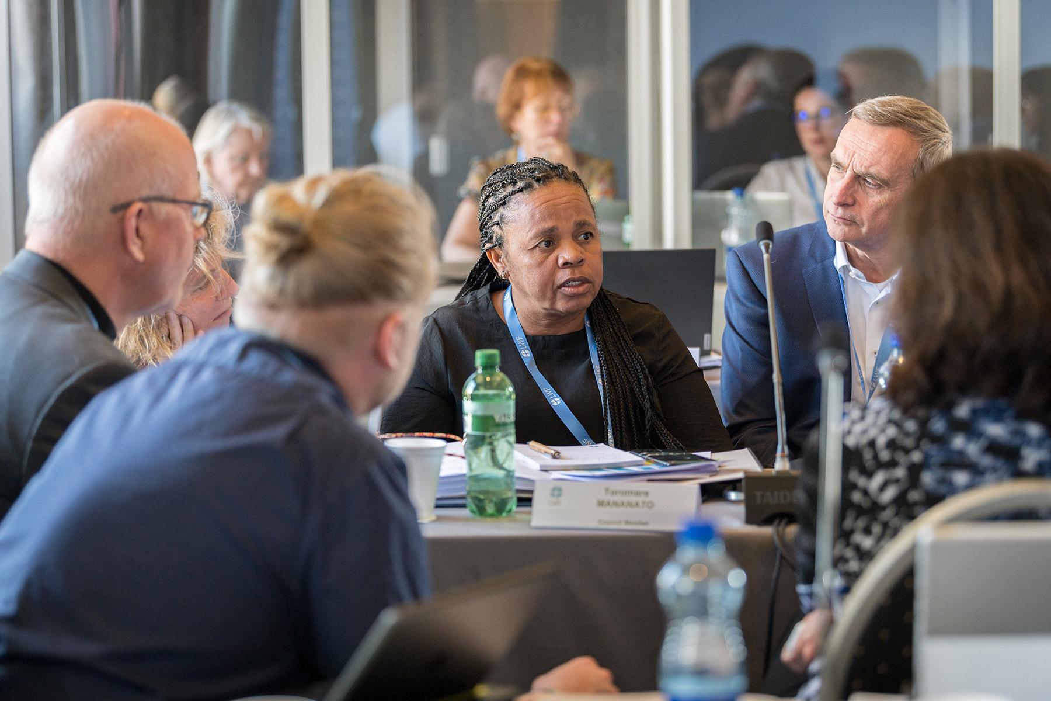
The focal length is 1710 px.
the name plate longest dimension ... 0.2 m
farther of the blue lanyard at x=539, y=375 and the gooseneck microphone at x=782, y=478 ... the blue lanyard
the laptop at x=668, y=286 depth estimate ... 3.5 m
